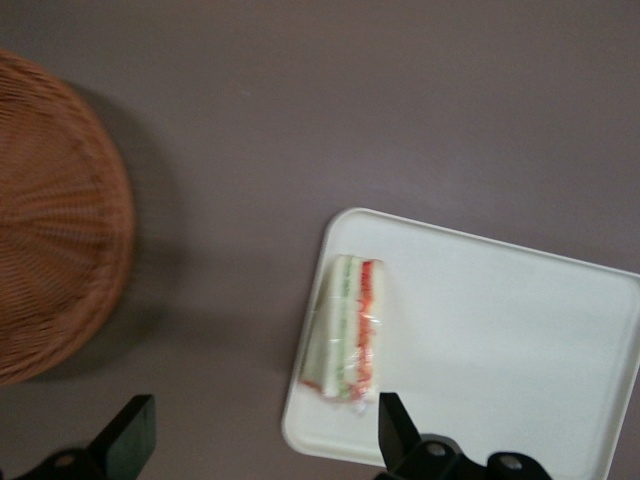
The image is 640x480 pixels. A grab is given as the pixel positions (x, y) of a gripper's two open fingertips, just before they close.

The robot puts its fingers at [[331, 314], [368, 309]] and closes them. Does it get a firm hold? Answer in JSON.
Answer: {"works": false, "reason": "too_narrow"}

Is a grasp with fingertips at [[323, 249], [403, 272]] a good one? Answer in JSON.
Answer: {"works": false, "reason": "slips"}

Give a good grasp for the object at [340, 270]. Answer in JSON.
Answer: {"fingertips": [[307, 325], [389, 350]]}

